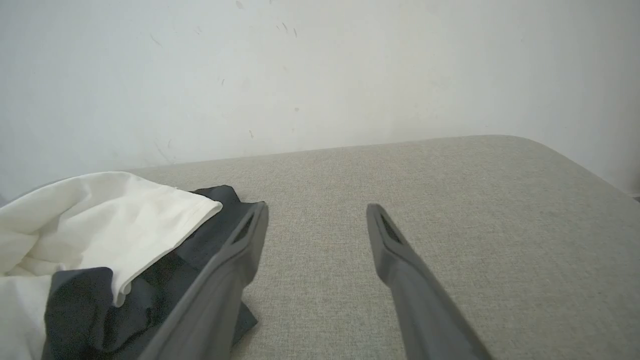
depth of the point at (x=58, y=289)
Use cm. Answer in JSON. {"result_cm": 16.8}
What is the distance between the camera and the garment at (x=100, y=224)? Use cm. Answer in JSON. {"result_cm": 25.0}
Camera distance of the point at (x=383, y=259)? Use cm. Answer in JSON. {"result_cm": 8.3}
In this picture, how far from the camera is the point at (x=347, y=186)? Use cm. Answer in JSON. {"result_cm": 31.8}
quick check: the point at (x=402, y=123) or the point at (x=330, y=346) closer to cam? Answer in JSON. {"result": "point at (x=330, y=346)"}
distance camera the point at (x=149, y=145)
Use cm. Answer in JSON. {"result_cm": 62.4}
